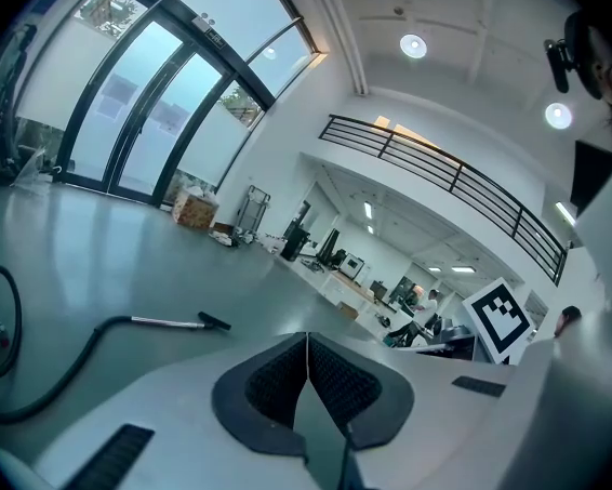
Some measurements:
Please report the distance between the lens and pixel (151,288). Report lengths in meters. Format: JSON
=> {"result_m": 0.916}
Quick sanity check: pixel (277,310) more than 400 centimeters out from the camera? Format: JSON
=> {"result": false}
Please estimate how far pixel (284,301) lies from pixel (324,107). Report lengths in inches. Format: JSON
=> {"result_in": 164.4}
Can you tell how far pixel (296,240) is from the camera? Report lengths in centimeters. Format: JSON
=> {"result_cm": 478.0}
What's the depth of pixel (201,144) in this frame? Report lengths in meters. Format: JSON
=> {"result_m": 2.166}
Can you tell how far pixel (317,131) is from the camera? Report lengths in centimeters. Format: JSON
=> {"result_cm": 351.6}
